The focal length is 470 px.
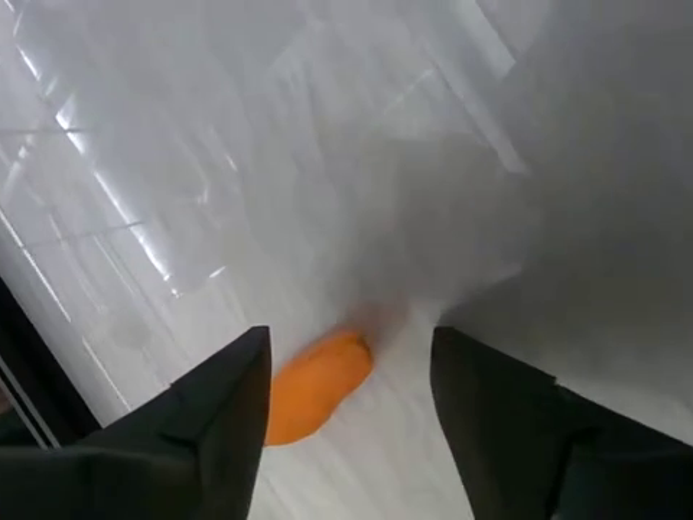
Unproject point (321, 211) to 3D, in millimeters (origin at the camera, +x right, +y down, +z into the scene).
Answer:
(-6, -11, 108)

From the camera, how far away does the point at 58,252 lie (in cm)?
16.7

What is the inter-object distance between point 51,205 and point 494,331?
152mm

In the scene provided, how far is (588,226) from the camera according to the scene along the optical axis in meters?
0.08

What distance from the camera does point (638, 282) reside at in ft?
0.27

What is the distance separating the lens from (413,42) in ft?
0.28

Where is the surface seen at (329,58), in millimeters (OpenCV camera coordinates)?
(-3, -40, 94)

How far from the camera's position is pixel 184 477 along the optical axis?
0.158ft

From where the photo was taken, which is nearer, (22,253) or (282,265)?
(282,265)

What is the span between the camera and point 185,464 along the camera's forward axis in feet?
0.16

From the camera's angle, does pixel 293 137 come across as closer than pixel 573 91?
No

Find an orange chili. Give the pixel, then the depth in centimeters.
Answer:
[314, 389], 11.3 centimeters

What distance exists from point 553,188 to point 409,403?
0.06 m

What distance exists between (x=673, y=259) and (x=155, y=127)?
0.390ft

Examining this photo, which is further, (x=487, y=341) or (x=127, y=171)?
(x=127, y=171)

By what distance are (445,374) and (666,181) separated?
0.05 meters

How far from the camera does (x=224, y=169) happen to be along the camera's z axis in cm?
11.7

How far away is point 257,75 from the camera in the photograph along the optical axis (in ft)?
0.34
